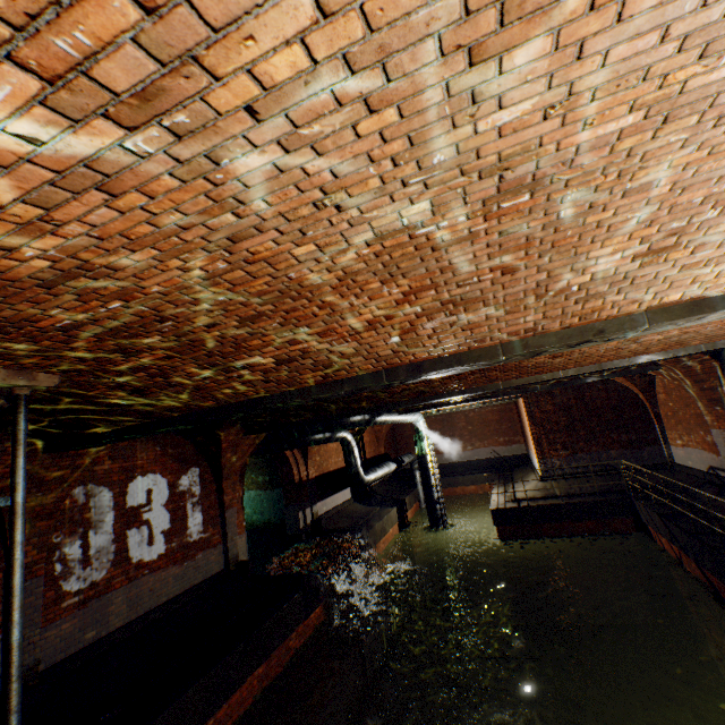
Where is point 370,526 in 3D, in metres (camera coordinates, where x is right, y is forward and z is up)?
(0.36, 15.22, -6.87)

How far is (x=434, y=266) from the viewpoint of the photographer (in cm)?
239

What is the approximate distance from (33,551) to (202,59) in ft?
28.2

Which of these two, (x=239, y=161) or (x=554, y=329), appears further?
(x=554, y=329)

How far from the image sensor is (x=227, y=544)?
34.3 ft

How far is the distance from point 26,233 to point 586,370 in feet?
28.9

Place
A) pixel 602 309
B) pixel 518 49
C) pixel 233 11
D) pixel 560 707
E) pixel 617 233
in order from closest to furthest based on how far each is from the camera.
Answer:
pixel 233 11, pixel 518 49, pixel 617 233, pixel 602 309, pixel 560 707

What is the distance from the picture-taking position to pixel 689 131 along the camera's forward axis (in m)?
1.53

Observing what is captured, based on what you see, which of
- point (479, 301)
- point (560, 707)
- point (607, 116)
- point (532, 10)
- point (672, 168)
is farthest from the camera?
point (560, 707)

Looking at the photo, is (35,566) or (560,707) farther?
(560,707)

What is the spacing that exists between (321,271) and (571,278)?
1.88 metres

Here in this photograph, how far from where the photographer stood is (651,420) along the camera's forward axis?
15.3 meters

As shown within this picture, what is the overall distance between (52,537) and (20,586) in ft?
16.6

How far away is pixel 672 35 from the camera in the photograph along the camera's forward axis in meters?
1.09

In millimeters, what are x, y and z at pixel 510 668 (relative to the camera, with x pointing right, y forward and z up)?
(5184, 12711, -10745)

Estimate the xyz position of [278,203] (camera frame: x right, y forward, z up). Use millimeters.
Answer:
(-359, 1543, 677)

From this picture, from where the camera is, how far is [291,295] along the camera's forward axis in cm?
251

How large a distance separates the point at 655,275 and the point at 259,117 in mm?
3054

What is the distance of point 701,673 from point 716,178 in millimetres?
14943

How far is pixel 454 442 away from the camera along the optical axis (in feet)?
90.4

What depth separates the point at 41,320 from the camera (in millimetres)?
2273

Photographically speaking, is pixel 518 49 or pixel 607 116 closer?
pixel 518 49

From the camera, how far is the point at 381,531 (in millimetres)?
15758
